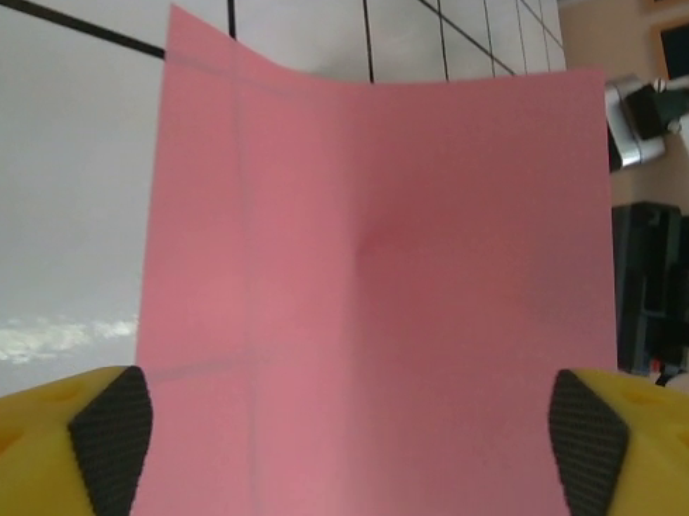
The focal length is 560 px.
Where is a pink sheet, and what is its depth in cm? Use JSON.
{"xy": [380, 267], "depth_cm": 23.8}
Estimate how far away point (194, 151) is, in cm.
18.5
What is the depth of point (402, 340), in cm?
22.6
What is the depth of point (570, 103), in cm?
20.8
